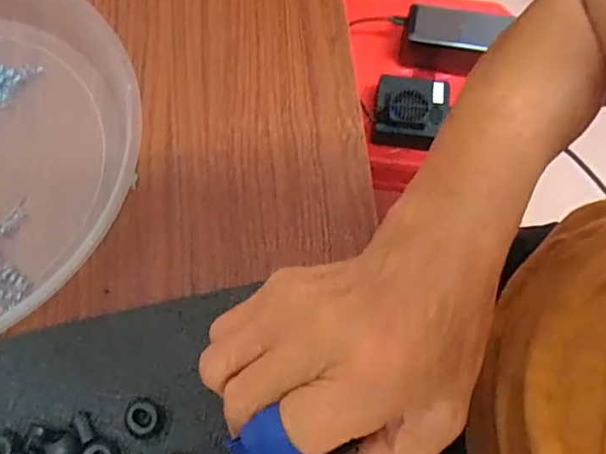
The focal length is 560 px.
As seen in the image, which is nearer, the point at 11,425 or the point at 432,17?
the point at 11,425

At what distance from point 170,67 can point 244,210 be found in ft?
0.34

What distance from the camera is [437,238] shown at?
0.765 ft

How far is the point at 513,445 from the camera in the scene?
0.31 m

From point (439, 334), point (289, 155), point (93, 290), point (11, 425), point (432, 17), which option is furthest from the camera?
point (432, 17)

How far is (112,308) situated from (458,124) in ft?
0.64

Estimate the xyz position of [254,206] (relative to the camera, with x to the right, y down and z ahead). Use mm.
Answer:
(-27, -12, 315)

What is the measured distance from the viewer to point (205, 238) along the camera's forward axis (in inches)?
12.12

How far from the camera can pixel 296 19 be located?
1.178 feet

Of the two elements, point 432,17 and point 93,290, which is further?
point 432,17

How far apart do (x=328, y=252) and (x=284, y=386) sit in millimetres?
121

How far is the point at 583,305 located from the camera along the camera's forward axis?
317 millimetres

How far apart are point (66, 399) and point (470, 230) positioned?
202mm

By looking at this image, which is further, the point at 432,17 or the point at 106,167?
the point at 432,17

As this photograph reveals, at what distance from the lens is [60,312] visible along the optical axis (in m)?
0.28

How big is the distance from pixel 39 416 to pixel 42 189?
0.405ft

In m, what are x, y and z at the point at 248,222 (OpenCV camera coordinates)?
(-0.031, -0.003, 0.312)

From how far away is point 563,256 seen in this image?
0.36 metres

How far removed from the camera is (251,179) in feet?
1.05

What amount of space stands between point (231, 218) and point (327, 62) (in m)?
0.12

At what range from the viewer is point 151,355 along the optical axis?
27.4 centimetres

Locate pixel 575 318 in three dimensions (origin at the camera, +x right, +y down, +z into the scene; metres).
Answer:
(0.147, 0.049, 0.313)

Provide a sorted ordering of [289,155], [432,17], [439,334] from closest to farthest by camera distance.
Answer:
[439,334], [289,155], [432,17]
